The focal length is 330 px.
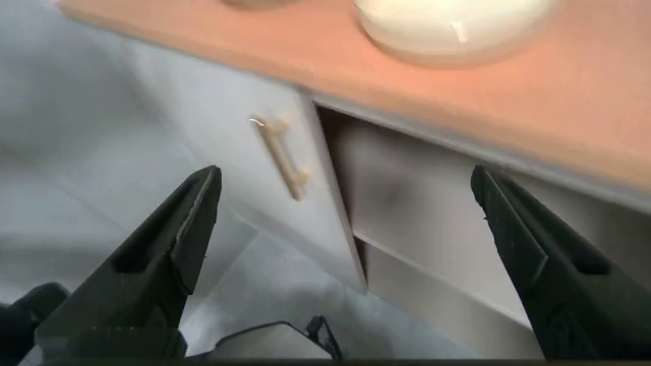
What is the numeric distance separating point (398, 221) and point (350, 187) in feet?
0.35

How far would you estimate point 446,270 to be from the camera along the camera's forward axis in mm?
478

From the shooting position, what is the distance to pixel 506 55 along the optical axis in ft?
0.68

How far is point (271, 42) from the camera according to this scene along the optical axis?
27.3 cm

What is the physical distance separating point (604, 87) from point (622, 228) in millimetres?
399

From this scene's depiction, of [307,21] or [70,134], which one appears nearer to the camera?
[307,21]

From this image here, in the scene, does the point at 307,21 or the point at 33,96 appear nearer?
the point at 307,21

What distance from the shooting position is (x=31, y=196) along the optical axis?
1.827 ft

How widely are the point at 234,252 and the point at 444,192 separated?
2.293 ft

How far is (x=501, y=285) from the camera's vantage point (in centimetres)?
44.9

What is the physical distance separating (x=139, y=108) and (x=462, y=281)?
2.079ft

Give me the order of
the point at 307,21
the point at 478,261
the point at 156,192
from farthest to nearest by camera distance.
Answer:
the point at 156,192, the point at 478,261, the point at 307,21

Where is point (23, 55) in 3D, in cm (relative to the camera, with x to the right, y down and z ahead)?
(-43.0, -18.3, 48.1)

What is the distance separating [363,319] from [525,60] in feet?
2.63

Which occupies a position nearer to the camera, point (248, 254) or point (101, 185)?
point (101, 185)

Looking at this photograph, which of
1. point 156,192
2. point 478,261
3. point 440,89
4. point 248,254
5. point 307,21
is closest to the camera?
point 440,89

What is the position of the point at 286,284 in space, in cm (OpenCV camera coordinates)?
(-10.9, 29.5, 97.8)

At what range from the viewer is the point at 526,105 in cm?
17.8

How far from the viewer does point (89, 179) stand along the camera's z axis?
61.7 centimetres

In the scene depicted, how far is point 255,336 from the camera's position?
2.288 feet

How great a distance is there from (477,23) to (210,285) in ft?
3.28

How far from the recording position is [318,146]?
369 millimetres

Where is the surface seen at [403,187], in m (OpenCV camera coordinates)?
(0.137, 0.008, 0.578)
